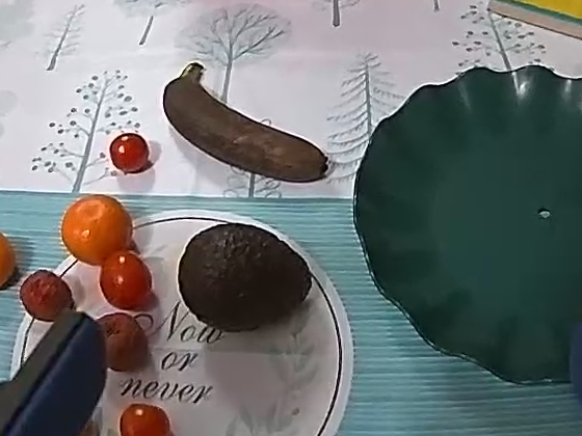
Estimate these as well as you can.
> If the camera had to face away from the blackened banana, which way would it rotate, right or left? Return JSON.
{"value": "right"}
> With 12 o'clock as straight ahead, which is closer to the direction of the dark green scalloped bowl at pixel column 529, row 202 for a viewer in front of the camera looking back at it: 9 o'clock or 3 o'clock? Return JSON.
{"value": "9 o'clock"}
> Claim one: the dark green scalloped bowl at pixel column 529, row 202 is bigger than the avocado. Claim two: the avocado is bigger than the dark green scalloped bowl at pixel column 529, row 202. Which claim is false, claim two or claim one? Return JSON.
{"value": "claim two"}
> If you crop this photo from the top edge downward, is the avocado the last of the two to be cut away, compared with the blackened banana? Return JSON.
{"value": "yes"}
